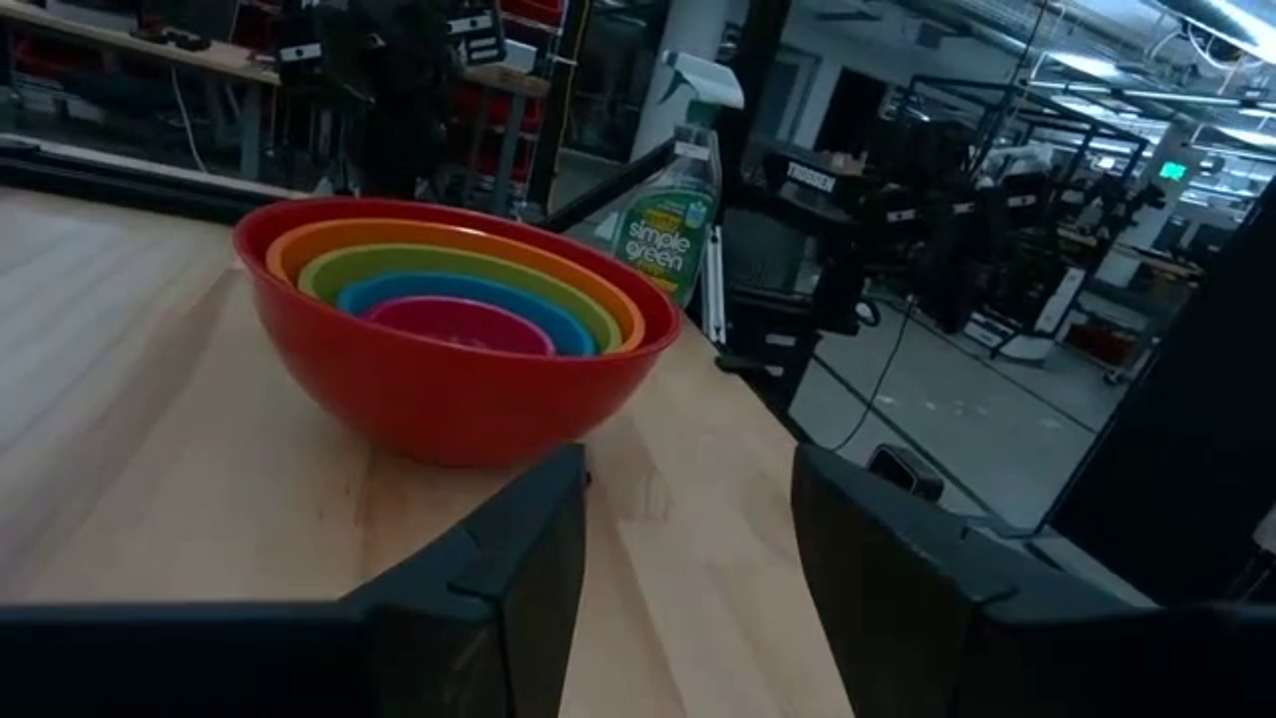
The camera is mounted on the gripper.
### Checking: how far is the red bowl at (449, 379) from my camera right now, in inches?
12 in

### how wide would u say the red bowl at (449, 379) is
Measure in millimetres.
199 mm

